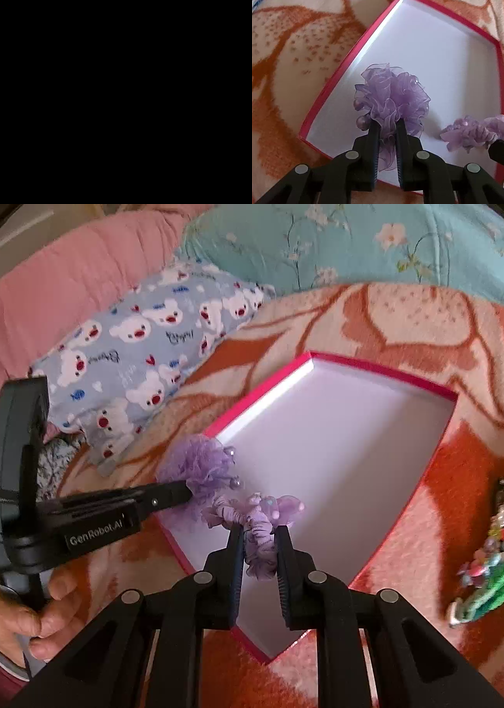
<question>How far does the camera sit from the box located at (451,17)? Measure in centimetres.</question>
<answer>Maybe 25.0 cm.</answer>
<question>How much larger is the depth of point (459,104) than that of point (503,172)? Measure in centimetres.</question>
<answer>5.7 cm.</answer>
<question>So how far away from us is point (366,91) in this picture? Measure in centimetres.</question>
<answer>Depth: 11.9 cm.</answer>
<question>how far the box located at (451,17) from point (469,31)
Measure in centimetres.</question>
<answer>They're about 4.5 cm apart.</answer>
<question>how much farther is point (469,31) compared to point (478,120)
Measure in centimetres.</question>
<answer>Something like 6.7 cm.</answer>
<question>In terms of distance to the camera, which is greater: point (375,138) or point (476,46)?</question>
<answer>It would be point (476,46).</answer>
